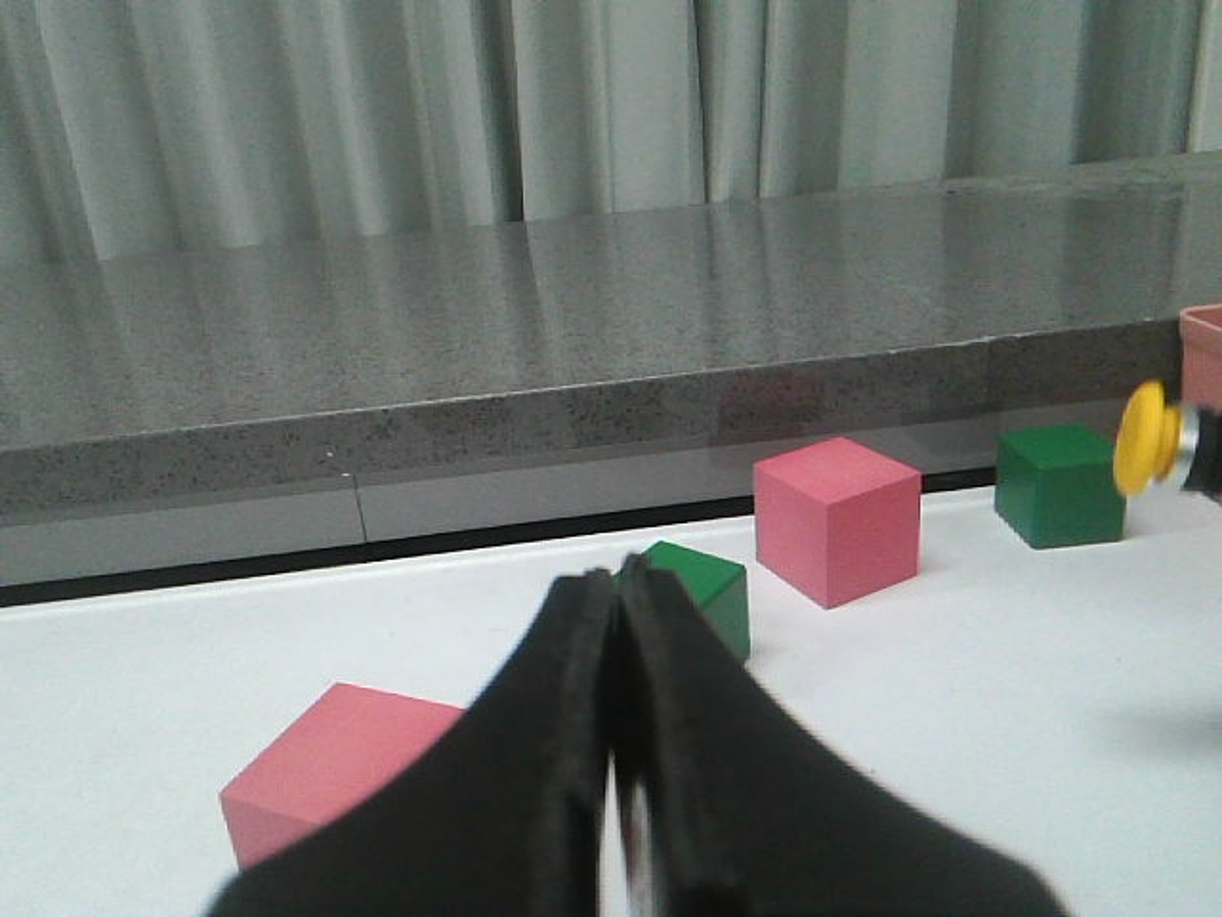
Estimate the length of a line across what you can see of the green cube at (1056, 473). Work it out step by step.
Real span ≈ 6.6 cm
Opposite edges: (1052, 426), (1063, 544)
Span in pixels = √((1063 − 1052)² + (544 − 426)²) = 119 px
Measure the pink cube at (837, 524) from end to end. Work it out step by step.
Real span ≈ 9.2 cm
Opposite edges: (837, 438), (837, 604)
Span in pixels = 604 − 438 = 166 px
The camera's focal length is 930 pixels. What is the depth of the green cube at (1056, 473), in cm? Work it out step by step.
Distance from the camera = focal length × real span ÷ span in pixels = 930 × 6.6 ÷ 119 = 51.6 cm
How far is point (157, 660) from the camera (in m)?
0.482
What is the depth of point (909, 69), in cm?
113.4
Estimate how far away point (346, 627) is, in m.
0.493
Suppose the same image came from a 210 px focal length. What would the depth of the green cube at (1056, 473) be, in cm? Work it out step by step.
Distance from the camera = focal length × real span ÷ span in pixels = 210 × 6.6 ÷ 119 = 11.6 cm
